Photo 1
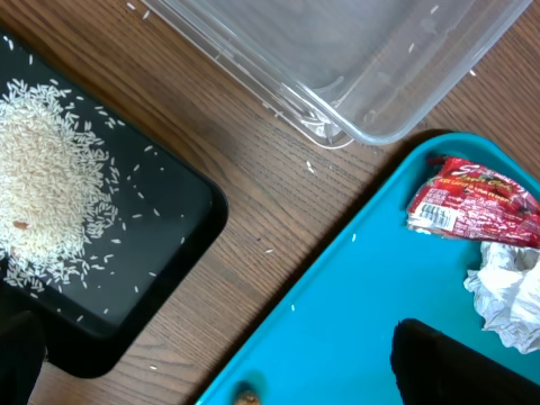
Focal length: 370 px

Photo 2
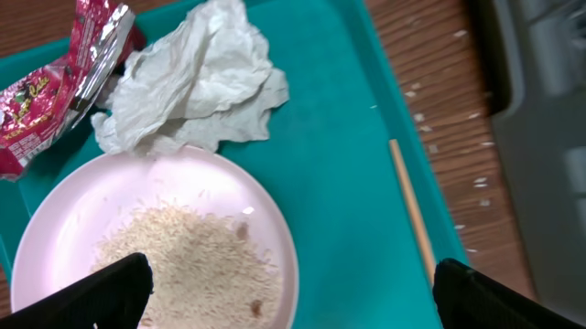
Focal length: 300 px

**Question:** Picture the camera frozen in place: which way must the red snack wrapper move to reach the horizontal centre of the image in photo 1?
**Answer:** Left

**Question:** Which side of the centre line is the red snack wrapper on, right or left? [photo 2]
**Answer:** Left

